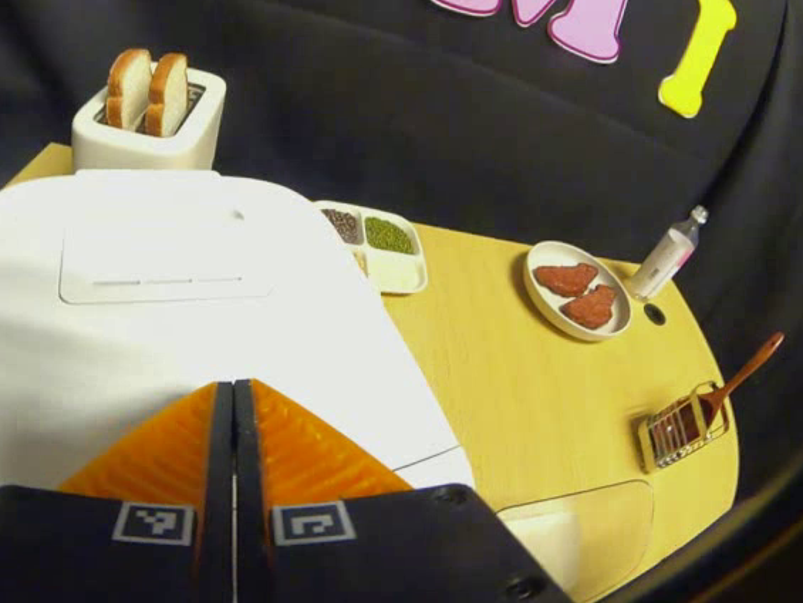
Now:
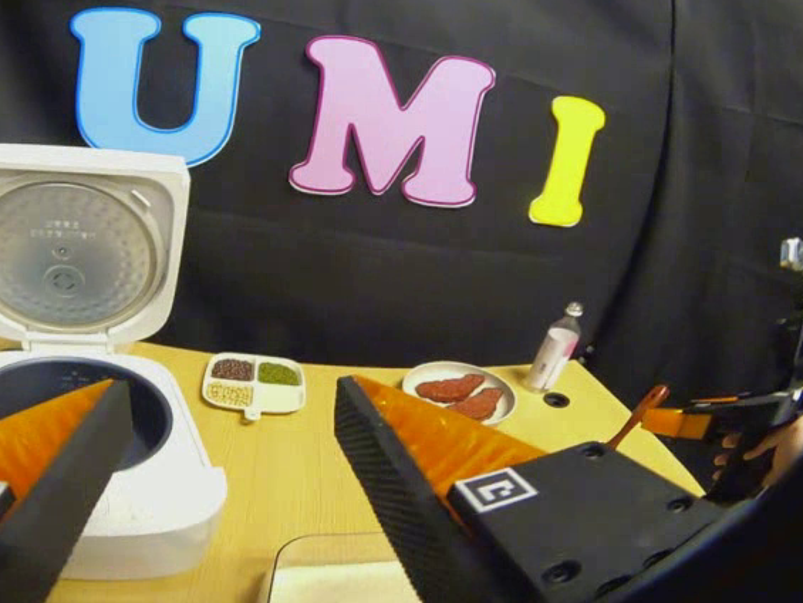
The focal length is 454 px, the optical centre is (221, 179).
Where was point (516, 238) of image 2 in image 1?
[641, 114]
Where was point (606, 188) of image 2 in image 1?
[723, 90]
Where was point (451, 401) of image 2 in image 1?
[569, 296]
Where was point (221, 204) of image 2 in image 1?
[332, 6]
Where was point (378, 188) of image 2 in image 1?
[524, 19]
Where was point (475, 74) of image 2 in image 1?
out of view
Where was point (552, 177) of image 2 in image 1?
[685, 60]
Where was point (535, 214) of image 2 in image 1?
[663, 93]
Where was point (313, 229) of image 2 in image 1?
[440, 53]
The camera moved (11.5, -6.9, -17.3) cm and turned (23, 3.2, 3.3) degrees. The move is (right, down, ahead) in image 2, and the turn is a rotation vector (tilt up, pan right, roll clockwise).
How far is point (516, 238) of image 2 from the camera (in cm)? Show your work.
Same point in image 1: (641, 114)
Lens distortion: too large to triangulate
Estimated depth: about 73.3 cm
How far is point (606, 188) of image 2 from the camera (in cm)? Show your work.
Same point in image 1: (723, 90)
Lens distortion: too large to triangulate
Estimated depth: about 69.8 cm
